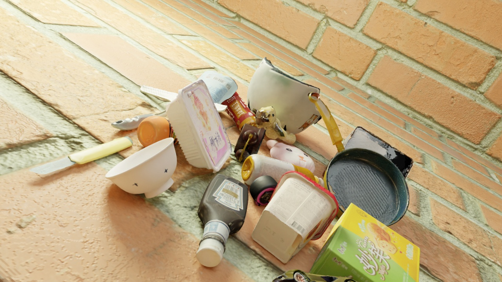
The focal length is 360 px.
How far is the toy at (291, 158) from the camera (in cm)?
91.7
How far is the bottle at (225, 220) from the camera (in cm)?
58.7
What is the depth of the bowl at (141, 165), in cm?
57.2
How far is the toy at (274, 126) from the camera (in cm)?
91.3
